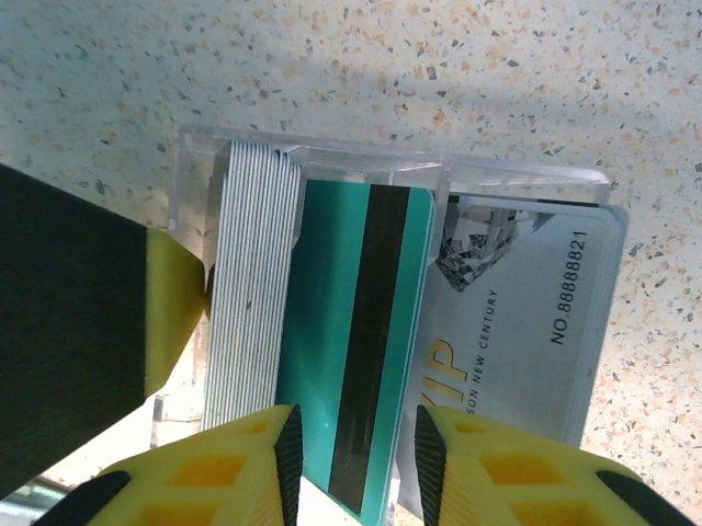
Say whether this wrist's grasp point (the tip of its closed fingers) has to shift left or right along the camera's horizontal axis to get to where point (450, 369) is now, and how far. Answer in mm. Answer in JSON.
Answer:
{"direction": "right", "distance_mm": 23}

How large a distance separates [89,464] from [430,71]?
0.642 ft

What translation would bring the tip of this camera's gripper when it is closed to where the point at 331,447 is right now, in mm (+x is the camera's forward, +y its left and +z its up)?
(21, 7, -13)

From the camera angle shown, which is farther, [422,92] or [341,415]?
[422,92]

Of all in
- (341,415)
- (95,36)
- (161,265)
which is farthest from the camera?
(95,36)

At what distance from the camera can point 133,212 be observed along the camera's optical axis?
154 millimetres

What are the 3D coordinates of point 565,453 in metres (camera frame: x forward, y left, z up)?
(0.067, -0.034, -0.029)

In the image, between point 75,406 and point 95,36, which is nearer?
point 75,406

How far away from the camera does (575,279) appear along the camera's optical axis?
0.282ft

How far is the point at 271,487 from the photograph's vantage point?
0.07 m

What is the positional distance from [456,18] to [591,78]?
0.05 metres

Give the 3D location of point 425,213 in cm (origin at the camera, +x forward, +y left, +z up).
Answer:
(9.5, -1.6, 1.2)

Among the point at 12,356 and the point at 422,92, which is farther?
the point at 422,92

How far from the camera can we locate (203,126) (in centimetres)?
15.0

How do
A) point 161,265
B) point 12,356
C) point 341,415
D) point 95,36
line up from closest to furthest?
point 12,356
point 161,265
point 341,415
point 95,36

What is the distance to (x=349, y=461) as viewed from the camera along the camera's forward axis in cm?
11.0

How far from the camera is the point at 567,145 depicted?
0.498ft

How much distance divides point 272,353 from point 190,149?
8.7cm

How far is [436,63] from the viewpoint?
5.83 inches

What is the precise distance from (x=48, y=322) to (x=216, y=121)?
0.10m

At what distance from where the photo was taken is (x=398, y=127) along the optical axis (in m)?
0.15

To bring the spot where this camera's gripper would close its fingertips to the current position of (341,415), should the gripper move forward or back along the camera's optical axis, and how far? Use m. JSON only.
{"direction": "forward", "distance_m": 0.018}

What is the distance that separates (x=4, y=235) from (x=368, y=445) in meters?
0.09

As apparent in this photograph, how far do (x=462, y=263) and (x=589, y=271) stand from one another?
27mm

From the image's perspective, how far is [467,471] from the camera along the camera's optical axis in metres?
0.06

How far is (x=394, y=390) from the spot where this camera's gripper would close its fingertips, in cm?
1.3

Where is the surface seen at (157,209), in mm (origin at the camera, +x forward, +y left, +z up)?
(154, 70, 21)
